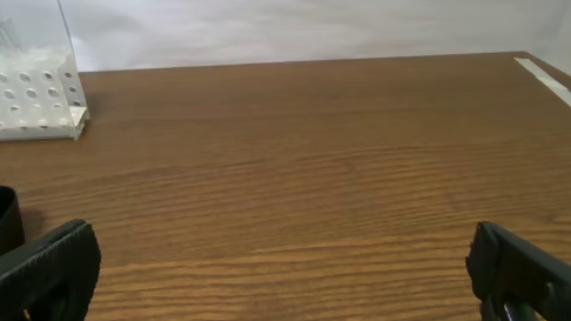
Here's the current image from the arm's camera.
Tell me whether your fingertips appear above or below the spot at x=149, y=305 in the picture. above
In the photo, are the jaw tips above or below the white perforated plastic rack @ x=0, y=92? below
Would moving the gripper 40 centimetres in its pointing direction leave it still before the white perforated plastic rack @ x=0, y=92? no
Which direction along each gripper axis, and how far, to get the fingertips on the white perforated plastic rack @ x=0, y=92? left 30.8 centimetres, down 8.9 centimetres, forward 29.8 centimetres
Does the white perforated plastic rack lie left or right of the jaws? left
